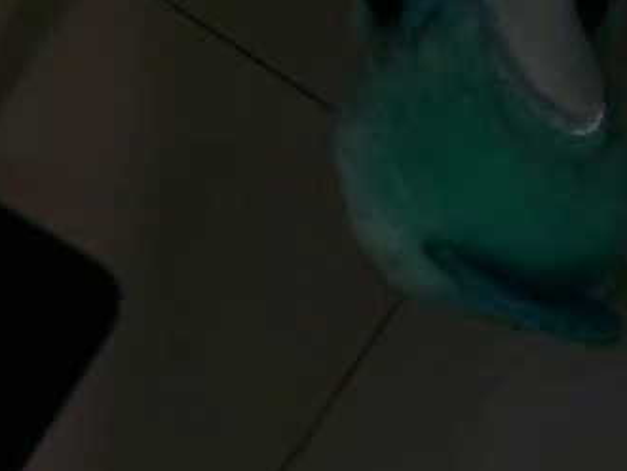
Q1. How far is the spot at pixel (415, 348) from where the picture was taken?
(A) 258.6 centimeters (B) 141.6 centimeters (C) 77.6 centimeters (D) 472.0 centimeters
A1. C

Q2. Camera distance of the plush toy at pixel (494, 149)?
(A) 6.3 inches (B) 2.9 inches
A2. B

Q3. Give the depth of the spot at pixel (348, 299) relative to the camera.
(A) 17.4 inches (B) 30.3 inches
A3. B

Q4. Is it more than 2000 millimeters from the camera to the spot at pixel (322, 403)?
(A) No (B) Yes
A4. A

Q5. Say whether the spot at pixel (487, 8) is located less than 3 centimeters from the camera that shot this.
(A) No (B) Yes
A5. A

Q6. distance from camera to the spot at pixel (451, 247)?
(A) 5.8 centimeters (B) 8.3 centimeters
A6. B

